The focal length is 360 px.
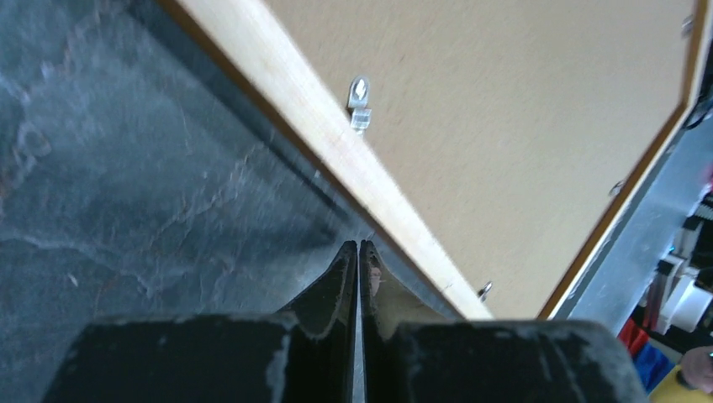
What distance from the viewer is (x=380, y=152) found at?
13.7 cm

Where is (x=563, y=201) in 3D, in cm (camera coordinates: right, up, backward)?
(15.0, 0.0, -27.0)

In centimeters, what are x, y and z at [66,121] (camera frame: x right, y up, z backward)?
(-6.9, 1.9, -8.4)

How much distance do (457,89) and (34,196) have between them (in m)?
0.143

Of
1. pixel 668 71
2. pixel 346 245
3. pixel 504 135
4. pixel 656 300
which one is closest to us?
pixel 346 245

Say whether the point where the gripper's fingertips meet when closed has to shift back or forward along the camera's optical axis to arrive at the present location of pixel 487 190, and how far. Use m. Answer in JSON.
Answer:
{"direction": "forward", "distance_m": 0.046}

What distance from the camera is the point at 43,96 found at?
0.262 ft

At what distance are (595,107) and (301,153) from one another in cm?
22.0

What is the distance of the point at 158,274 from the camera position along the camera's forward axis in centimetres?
11.1

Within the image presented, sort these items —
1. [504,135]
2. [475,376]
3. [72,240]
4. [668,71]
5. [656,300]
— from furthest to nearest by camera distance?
[656,300] > [668,71] > [504,135] > [72,240] > [475,376]

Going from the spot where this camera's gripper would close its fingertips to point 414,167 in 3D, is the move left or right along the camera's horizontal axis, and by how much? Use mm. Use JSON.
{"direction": "right", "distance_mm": 24}

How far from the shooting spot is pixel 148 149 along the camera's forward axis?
0.317 ft

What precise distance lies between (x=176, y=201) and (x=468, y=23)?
0.125m

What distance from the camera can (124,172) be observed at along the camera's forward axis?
9.5cm

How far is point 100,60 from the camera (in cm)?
8.4

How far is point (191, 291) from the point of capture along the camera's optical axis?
0.120 metres

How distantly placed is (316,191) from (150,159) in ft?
0.185

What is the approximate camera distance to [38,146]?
0.271ft

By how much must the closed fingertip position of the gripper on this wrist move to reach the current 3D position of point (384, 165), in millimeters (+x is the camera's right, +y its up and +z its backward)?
(11, 33, 8)

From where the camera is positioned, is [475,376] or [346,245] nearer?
[475,376]

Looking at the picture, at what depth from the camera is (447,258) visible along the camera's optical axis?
0.580 feet

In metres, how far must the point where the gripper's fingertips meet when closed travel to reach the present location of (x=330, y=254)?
0.013

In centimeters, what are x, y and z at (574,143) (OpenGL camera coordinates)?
(14.4, 4.0, -24.5)

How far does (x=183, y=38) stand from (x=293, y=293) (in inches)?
3.89

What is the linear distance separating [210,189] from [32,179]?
4.1 centimetres

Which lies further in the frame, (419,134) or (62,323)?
(419,134)

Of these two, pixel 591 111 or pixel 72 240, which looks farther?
pixel 591 111
